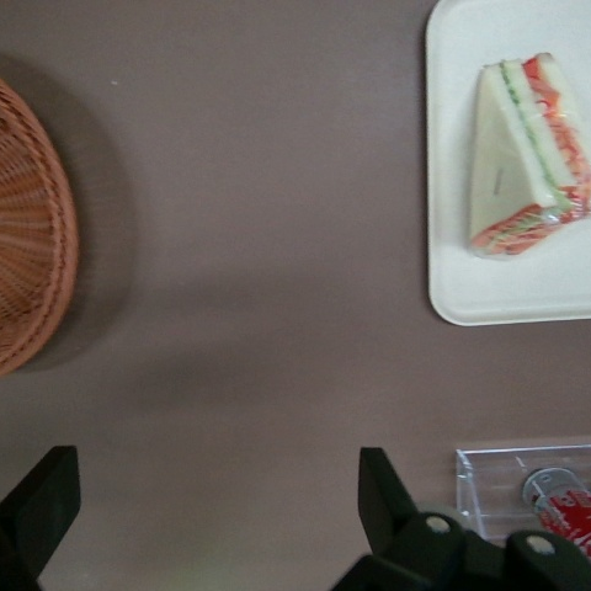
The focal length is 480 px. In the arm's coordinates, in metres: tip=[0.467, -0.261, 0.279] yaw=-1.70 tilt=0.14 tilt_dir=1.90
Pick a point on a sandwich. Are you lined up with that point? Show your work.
Sandwich: pixel (530, 158)
Spot straight below the gripper: (280, 290)
Error right in the image ≈ 0.168 m
Error up in the image ≈ 0.107 m
Image right, in the arm's axes = (cos(yaw), sin(yaw)) = (cos(-1.70), sin(-1.70)) = (-0.129, -0.992)
Image up, in the arm's axes = (-sin(yaw), cos(yaw)) = (0.992, -0.129)
Move = error right × image right + error up × image up = 0.168 × (-0.129, -0.992) + 0.107 × (0.992, -0.129) = (0.084, -0.180) m
Target = tip + move = (0.467, -0.261) + (0.084, -0.180) = (0.551, -0.441) m
Length of the move = √(0.084² + (-0.180)²) = 0.199 m
Lined up (within 0.02 m)? 0.199 ≥ 0.02, so no
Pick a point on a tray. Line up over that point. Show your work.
Tray: pixel (452, 265)
Spot straight below the gripper: (280, 290)
Error right in the image ≈ 0.146 m
Error up in the image ≈ 0.025 m
Image right, in the arm's axes = (cos(yaw), sin(yaw)) = (cos(-1.70), sin(-1.70)) = (-0.129, -0.992)
Image up, in the arm's axes = (-sin(yaw), cos(yaw)) = (0.992, -0.129)
Move = error right × image right + error up × image up = 0.146 × (-0.129, -0.992) + 0.025 × (0.992, -0.129) = (0.006, -0.148) m
Target = tip + move = (0.467, -0.261) + (0.006, -0.148) = (0.473, -0.409) m
Length of the move = √(0.006² + (-0.148)²) = 0.148 m
Lined up to begin with (within 0.02 m)? 0.148 ≥ 0.02, so no
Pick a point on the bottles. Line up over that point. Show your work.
Bottles: pixel (586, 523)
Spot straight below the gripper: (280, 290)
Error right in the image ≈ 0.248 m
Error up in the image ≈ -0.170 m
Image right, in the arm's axes = (cos(yaw), sin(yaw)) = (cos(-1.70), sin(-1.70)) = (-0.129, -0.992)
Image up, in the arm's axes = (-sin(yaw), cos(yaw)) = (0.992, -0.129)
Move = error right × image right + error up × image up = 0.248 × (-0.129, -0.992) + (-0.170) × (0.992, -0.129) = (-0.201, -0.224) m
Target = tip + move = (0.467, -0.261) + (-0.201, -0.224) = (0.266, -0.485) m
Length of the move = √((-0.201)² + (-0.224)²) = 0.301 m
Lined up to begin with (within 0.02 m)? 0.301 ≥ 0.02, so no
